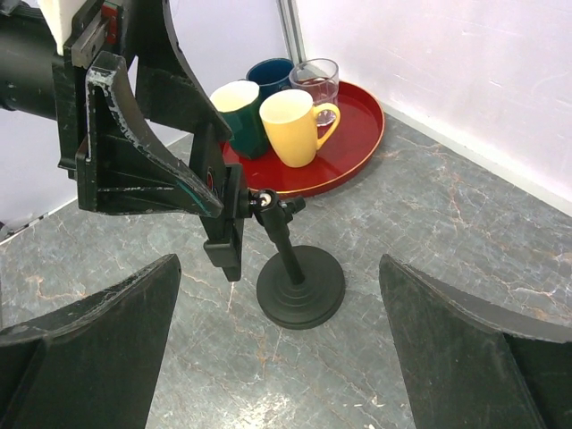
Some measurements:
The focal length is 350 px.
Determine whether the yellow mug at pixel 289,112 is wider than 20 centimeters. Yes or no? no
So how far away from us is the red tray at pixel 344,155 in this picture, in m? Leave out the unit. 0.573
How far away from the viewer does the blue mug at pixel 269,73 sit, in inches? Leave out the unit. 25.6
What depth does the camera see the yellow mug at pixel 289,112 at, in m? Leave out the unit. 0.513
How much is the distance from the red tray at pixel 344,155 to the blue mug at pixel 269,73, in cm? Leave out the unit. 22.3
